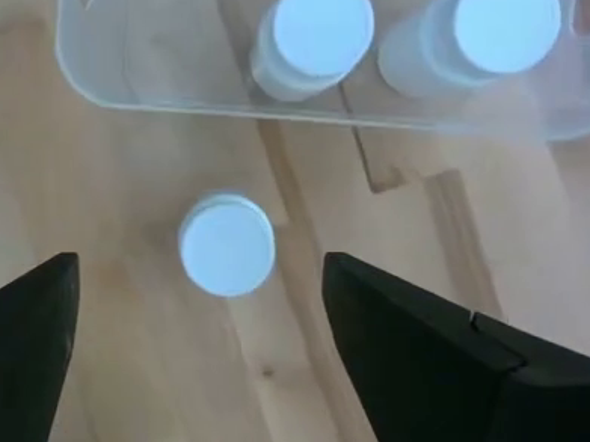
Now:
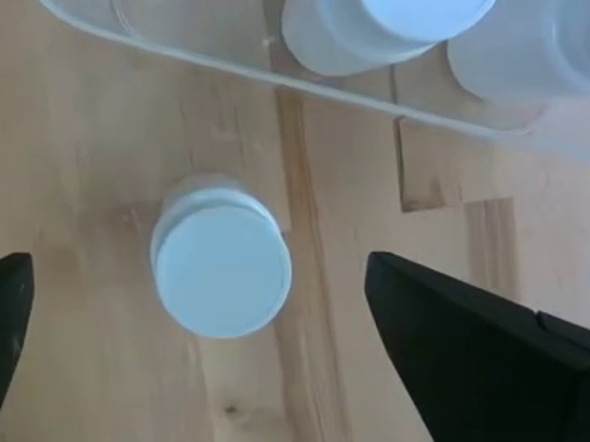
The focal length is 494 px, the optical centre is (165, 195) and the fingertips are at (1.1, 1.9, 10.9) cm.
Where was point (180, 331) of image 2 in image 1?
[216, 309]
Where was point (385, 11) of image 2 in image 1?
[302, 59]
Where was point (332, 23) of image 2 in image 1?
[274, 70]
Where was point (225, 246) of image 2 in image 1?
[228, 232]
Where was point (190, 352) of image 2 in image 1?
[228, 329]
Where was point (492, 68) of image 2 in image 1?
[406, 75]
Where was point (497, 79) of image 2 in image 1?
[415, 83]
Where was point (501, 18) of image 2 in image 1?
[398, 39]
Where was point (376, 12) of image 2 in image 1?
[294, 63]
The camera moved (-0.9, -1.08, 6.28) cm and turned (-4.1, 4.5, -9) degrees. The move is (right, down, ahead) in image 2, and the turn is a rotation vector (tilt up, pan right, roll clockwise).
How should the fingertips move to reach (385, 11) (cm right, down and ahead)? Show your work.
Match in image 1: (302, 59)
Lens distortion: small
With the camera's turn undone = (302, 59) rotated by (4.1, -4.5, 9) degrees = (286, 44)
Parallax in x = 286 - 385 = -99 px
Pixels from centre = 286 - 165 = 121 px
Depth = (focal length × move right - pixels from centre × move ahead) / parallax = (494 × (-0.9) - 121 × 6.28) / (-99) = (-444.6 - 759.88) / (-99) = -1204.48 / (-99) = 12.2 cm
Right of the camera = (x - centre x) × depth / focal length = (385 - 165) × 12.2 / 494 = 5.4 cm
Down from the camera = (y - centre y) × depth / focal length = (11 - 195) × 12.2 / 494 = -4.5 cm
From the fingertips = (right, down, depth) - fingertips = (5.4, -4.5, 12.2) - (1.1, 1.9, 10.9) = (4.3, -6.4, 1.3) cm
If I closed now, would that point be between the fingertips? no
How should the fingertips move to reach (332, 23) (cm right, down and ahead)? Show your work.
Match in image 1: (274, 70)
Lens distortion: small
With the camera's turn undone = (274, 70) rotated by (4.1, -4.5, 9) degrees = (257, 50)
Parallax in x = 257 - 332 = -75 px
Pixels from centre = 257 - 165 = 92 px
Depth = (focal length × move right - pixels from centre × move ahead) / parallax = (494 × (-0.9) - 92 × 6.28) / (-75) = (-444.6 - 577.76) / (-75) = -1022.36 / (-75) = 13.6 cm
Right of the camera = (x - centre x) × depth / focal length = (332 - 165) × 13.6 / 494 = 4.6 cm
Down from the camera = (y - centre y) × depth / focal length = (23 - 195) × 13.6 / 494 = -4.7 cm
From the fingertips = (right, down, depth) - fingertips = (4.6, -4.7, 13.6) - (1.1, 1.9, 10.9) = (3.5, -6.6, 2.7) cm
If I closed now, would that point be between the fingertips? no
